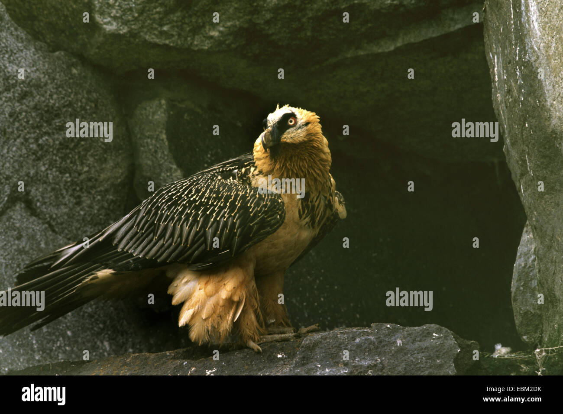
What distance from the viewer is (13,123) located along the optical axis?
5.36 metres

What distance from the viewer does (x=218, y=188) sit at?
4547mm

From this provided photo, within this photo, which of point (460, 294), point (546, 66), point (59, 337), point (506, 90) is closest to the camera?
point (546, 66)

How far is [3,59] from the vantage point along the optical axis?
5.39 meters

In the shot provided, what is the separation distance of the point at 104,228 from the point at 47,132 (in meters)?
0.97

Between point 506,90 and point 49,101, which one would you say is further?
point 49,101

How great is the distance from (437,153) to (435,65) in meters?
1.65

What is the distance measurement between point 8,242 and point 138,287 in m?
1.24

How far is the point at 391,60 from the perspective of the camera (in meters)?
5.46

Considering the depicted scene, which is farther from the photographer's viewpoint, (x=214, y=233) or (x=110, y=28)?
(x=110, y=28)

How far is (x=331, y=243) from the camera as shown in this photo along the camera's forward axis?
651cm

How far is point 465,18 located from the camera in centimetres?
504

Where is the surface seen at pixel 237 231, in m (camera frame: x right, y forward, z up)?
(-0.30, 4.29, -0.17)

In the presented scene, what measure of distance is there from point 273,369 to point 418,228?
12.1 ft

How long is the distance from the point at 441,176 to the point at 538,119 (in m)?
3.60

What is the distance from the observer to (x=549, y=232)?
13.0 feet

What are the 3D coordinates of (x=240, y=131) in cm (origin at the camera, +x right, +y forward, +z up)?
(-41, 632, 76)

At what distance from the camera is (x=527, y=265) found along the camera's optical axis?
478 centimetres

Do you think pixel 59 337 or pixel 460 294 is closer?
pixel 59 337

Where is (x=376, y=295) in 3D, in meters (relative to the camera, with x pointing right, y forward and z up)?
(0.99, 6.59, -0.94)

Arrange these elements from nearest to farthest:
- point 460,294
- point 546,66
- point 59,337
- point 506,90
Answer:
point 546,66, point 506,90, point 59,337, point 460,294

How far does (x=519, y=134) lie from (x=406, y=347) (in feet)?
5.26

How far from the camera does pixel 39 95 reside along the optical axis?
5.50 m
